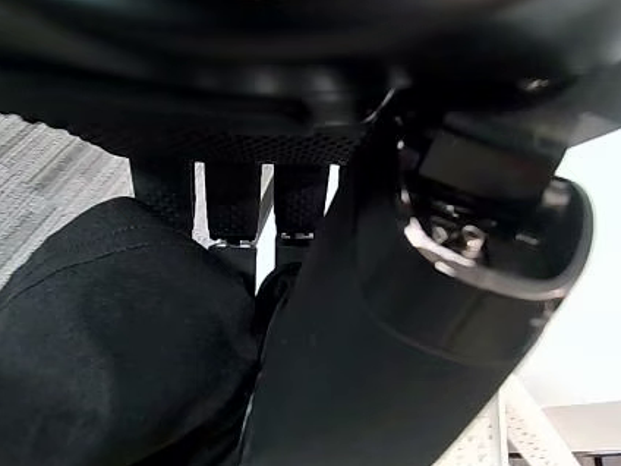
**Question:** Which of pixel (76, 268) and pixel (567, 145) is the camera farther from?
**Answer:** Pixel (76, 268)

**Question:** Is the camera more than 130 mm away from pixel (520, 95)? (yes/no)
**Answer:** No

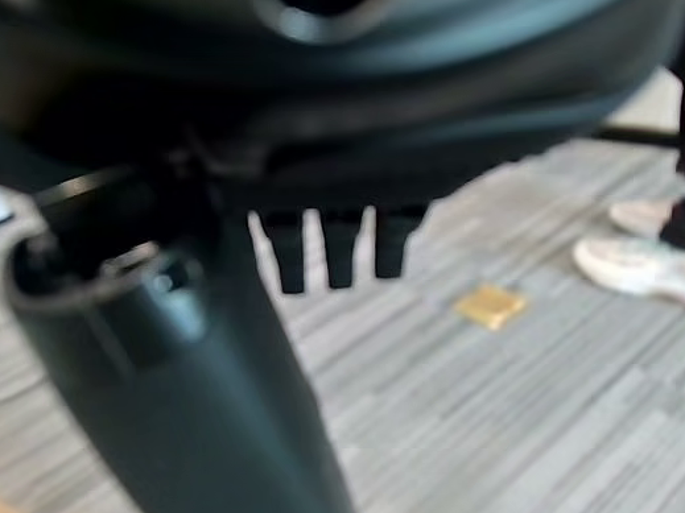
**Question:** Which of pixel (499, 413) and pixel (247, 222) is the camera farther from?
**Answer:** Pixel (499, 413)

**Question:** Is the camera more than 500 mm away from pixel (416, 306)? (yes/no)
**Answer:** Yes

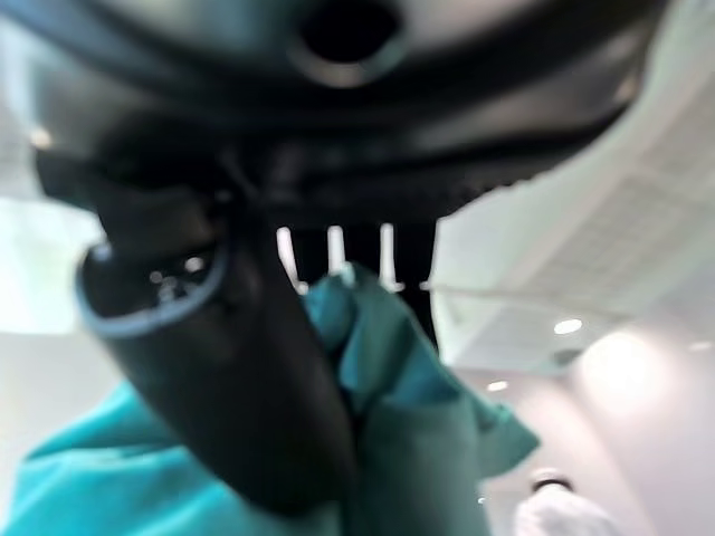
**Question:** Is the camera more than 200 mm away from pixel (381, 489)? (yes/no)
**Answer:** No

